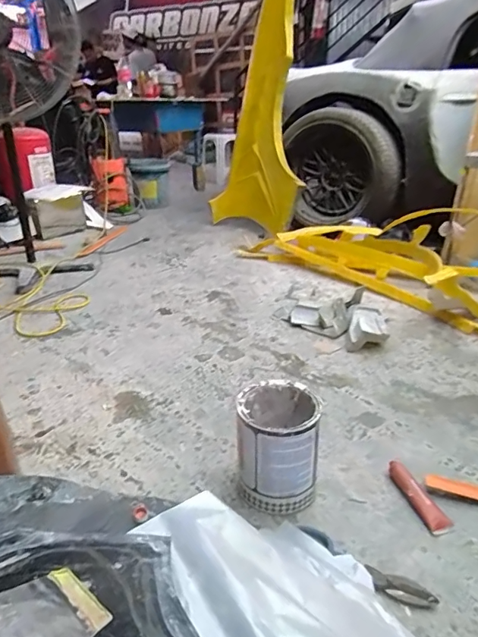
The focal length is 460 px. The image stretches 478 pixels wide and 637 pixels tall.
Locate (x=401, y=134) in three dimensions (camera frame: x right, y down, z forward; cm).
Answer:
(81.8, -92.4, 229.0)

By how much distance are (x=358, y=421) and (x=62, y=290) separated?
1288 millimetres

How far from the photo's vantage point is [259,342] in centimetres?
153.7

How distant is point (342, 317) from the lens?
159.5 cm

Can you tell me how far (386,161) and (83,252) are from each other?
163.3 cm

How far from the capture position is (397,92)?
234.2 centimetres

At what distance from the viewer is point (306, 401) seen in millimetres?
941

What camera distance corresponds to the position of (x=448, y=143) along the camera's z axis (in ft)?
7.24

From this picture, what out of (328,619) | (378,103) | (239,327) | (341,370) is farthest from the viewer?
(378,103)

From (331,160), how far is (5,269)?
1.83m

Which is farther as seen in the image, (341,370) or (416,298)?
(416,298)

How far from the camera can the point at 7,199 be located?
2.51 meters

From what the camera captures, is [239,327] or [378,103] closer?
[239,327]

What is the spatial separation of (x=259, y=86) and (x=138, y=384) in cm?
201.3

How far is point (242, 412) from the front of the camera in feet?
2.80

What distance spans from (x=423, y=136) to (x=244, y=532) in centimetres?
213.8

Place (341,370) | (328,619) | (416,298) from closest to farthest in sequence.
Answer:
1. (328,619)
2. (341,370)
3. (416,298)

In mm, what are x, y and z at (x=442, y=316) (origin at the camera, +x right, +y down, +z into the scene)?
(776, -7, 1737)

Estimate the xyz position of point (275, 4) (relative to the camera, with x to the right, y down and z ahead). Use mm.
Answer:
(188, -1640, 2377)

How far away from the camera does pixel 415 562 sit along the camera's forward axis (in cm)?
80.6

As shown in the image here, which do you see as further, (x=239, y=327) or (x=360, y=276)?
(x=360, y=276)

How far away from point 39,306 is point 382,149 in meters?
1.82

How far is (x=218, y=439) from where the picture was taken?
108.1cm
